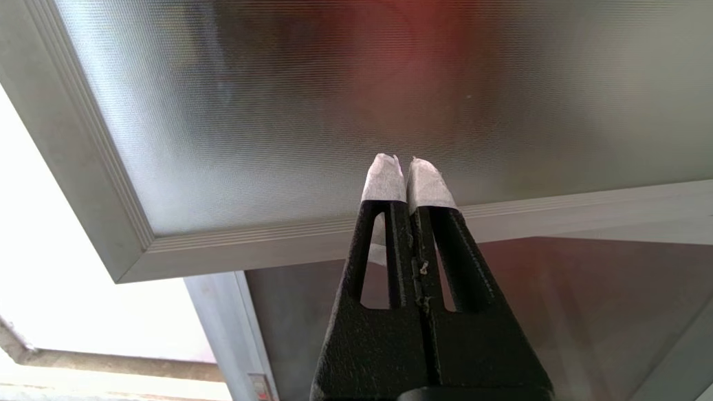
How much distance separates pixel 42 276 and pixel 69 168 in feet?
2.817

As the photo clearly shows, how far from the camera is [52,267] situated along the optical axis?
866 mm

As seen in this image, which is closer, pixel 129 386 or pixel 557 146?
pixel 557 146

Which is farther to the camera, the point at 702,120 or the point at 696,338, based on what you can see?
the point at 696,338

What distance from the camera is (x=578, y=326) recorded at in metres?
0.474

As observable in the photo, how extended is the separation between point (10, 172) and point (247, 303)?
19.69 inches

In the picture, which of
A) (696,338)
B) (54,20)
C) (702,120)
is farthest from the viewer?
(696,338)

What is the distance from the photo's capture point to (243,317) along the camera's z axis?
52.9 cm

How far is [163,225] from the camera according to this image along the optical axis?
0.844 feet

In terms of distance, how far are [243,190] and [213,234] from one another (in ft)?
0.152

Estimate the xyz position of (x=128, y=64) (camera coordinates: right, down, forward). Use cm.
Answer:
(-9.5, -5.6, 18.5)

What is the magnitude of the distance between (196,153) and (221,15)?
67 mm

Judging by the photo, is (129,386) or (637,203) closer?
(637,203)

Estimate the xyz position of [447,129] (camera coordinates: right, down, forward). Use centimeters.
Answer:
(4.5, -3.5, 22.0)

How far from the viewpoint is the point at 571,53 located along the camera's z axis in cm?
20.2

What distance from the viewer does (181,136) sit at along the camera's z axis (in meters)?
0.207

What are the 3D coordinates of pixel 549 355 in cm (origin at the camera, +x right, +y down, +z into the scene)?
(22.4, 18.0, 51.6)

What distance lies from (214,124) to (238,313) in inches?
14.47

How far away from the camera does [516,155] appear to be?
0.773 ft

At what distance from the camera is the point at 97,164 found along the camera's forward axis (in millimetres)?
210

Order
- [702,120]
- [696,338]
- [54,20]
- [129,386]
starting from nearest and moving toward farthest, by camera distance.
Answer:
[54,20] < [702,120] < [696,338] < [129,386]

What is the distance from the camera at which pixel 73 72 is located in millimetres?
183

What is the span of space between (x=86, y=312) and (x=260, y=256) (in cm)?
89.9
